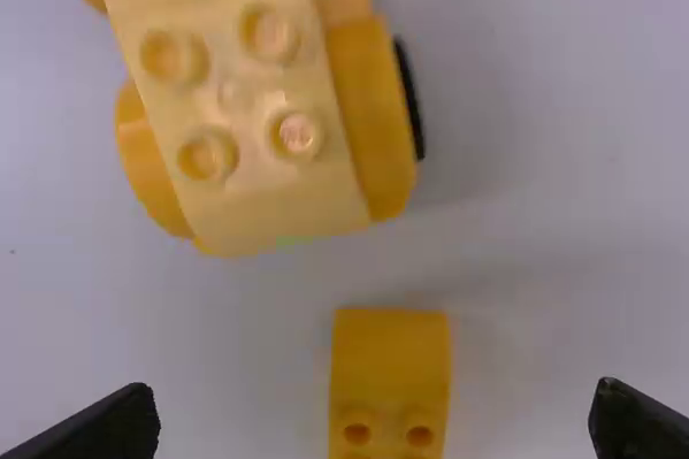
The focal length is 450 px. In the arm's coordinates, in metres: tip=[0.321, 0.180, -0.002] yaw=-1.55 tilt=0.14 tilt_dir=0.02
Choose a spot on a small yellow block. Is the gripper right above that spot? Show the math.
Small yellow block: pixel (391, 403)
Spot straight below the gripper: (372, 365)
Offset right in the image ≈ 0.005 m
Offset up in the image ≈ -0.009 m
Image right, in the arm's axes = (cos(yaw), sin(yaw)) = (cos(-1.55), sin(-1.55)) = (0.021, -1.000)
Image up, in the arm's axes = (-sin(yaw), cos(yaw)) = (1.000, 0.021)
Move = offset right × image right + offset up × image up = 0.005 × (0.021, -1.000) + (-0.009) × (1.000, 0.021) = (-0.009, -0.005) m
Goal = tip + move = (0.321, 0.180) + (-0.009, -0.005) = (0.312, 0.175) m
Distance to move = √((-0.009)² + (-0.005)²) = 0.010 m
Lined up (within 0.02 m)? 0.010 < 0.02, so yes
